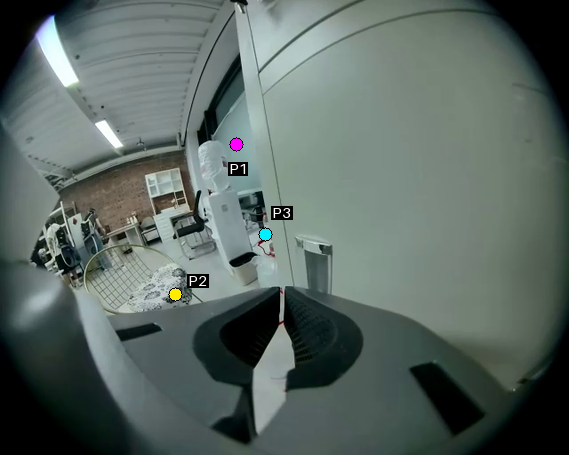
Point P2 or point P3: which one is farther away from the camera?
Point P3.
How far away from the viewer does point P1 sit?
About 167.1 centimetres.
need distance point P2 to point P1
About 187.0 centimetres.
